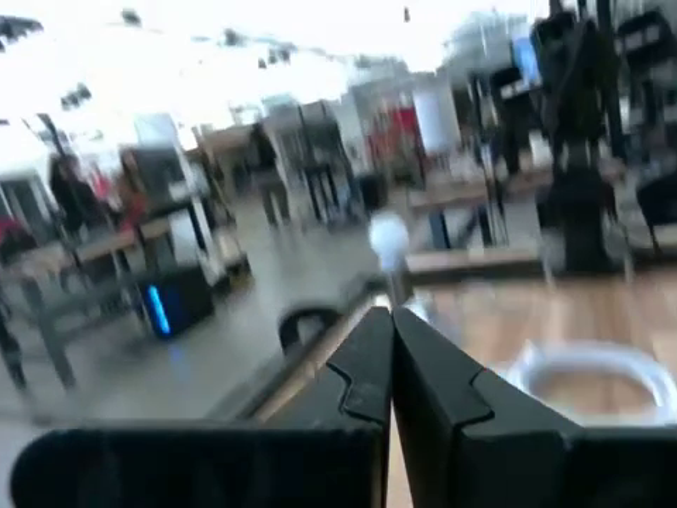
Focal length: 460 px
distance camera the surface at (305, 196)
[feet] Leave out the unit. 17.1
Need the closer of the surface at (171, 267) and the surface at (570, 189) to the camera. surface at (570, 189)
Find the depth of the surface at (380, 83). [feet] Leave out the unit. 15.9
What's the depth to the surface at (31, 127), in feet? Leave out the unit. 12.6
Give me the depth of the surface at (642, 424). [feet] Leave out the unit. 1.2
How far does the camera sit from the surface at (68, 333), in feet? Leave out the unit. 11.4
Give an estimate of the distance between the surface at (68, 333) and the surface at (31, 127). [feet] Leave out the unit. 5.8
